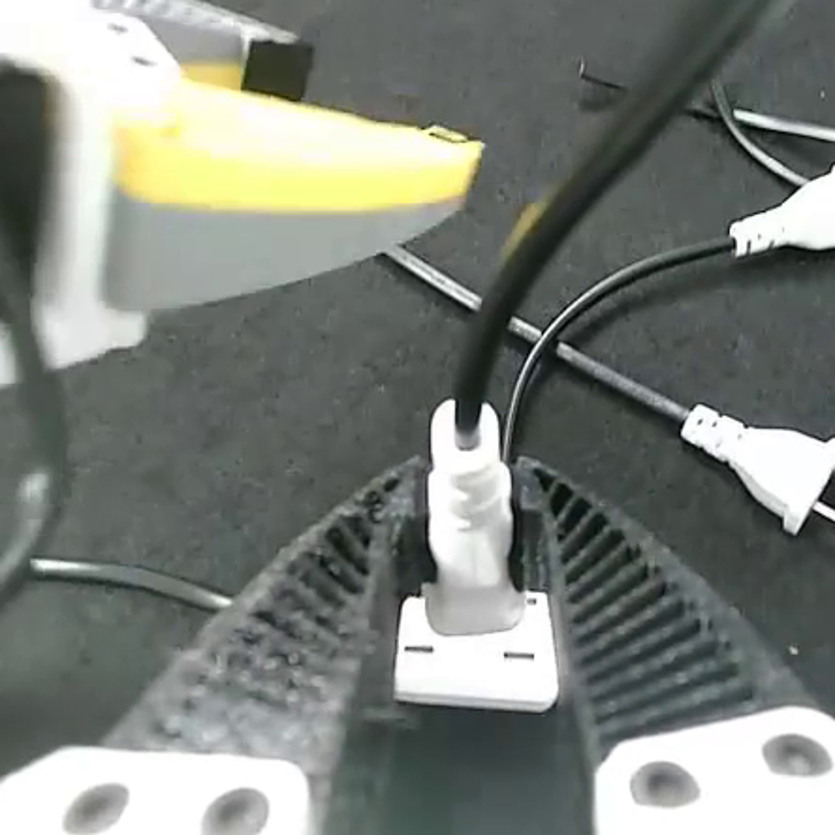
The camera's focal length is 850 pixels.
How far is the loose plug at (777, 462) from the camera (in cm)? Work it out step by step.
True size ≈ 2.1 cm
Opposite edges: (766, 509), (786, 428)
Apparent size = √((786 − 766)² + (509 − 428)²) = 83 px
Depth = focal length × true size ÷ apparent size = 850 × 2.1 ÷ 83 = 21.5 cm
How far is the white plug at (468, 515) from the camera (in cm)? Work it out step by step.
True size ≈ 1.2 cm
Opposite edges: (427, 520), (511, 511)
Apparent size = √((511 − 427)² + (520 − 511)²) = 84 px
Depth = focal length × true size ÷ apparent size = 850 × 1.2 ÷ 84 = 12.1 cm
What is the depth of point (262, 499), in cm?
22.6
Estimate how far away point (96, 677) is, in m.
0.204
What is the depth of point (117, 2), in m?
0.154
